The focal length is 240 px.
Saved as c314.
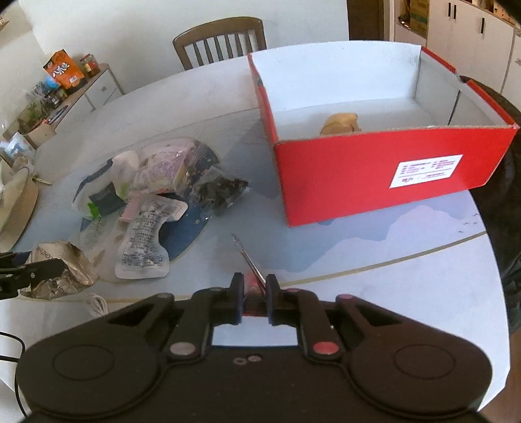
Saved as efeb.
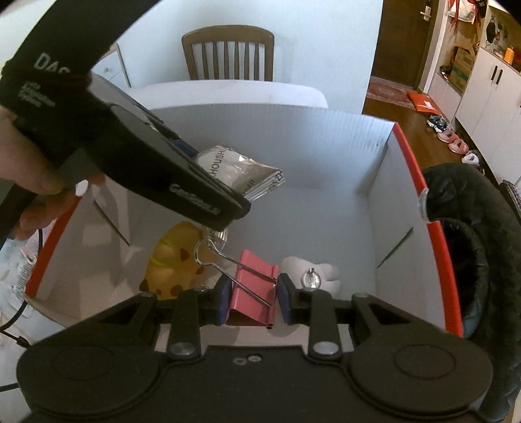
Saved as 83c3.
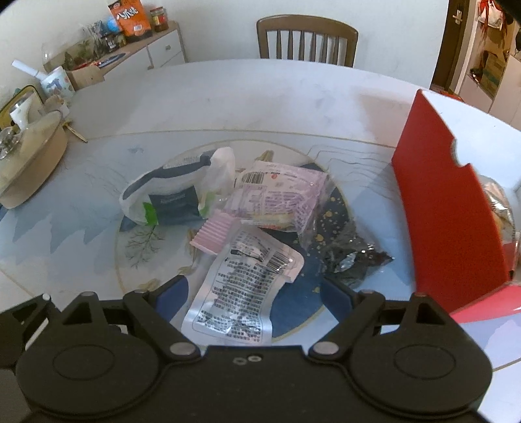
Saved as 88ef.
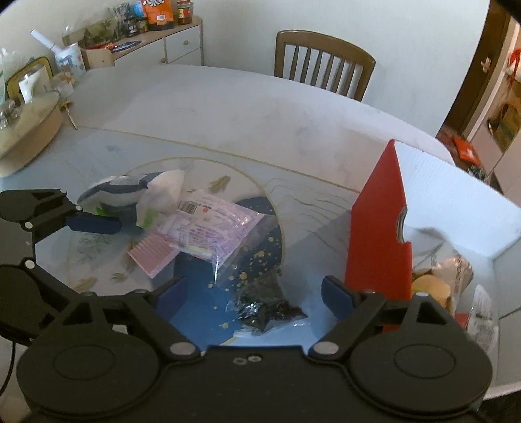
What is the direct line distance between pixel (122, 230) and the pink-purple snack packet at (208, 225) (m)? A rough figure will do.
0.11 m
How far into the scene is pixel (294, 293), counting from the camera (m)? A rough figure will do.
0.20 m
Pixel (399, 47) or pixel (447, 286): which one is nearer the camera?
Pixel (447, 286)
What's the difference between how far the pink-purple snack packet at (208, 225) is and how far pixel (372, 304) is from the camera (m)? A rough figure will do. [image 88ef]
0.11 m
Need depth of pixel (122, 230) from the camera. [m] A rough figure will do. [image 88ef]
0.23 m
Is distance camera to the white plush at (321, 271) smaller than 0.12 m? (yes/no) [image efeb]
No
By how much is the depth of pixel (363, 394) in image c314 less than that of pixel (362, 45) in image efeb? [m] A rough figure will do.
0.69 m
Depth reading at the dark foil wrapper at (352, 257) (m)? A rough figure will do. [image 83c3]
0.16 m
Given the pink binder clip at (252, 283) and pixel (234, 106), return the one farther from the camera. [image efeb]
Pixel (234, 106)
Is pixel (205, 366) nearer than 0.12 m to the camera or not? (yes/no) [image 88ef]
Yes
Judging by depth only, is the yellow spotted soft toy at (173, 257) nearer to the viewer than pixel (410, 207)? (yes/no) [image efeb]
No
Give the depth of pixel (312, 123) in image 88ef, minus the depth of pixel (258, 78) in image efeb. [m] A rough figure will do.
-0.55 m
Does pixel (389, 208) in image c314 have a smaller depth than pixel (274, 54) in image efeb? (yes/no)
Yes
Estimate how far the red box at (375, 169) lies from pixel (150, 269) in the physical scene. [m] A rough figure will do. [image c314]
0.23 m
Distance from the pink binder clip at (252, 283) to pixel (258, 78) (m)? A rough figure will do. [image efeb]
1.01 m
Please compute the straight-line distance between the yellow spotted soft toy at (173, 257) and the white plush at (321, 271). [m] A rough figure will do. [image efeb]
0.11 m
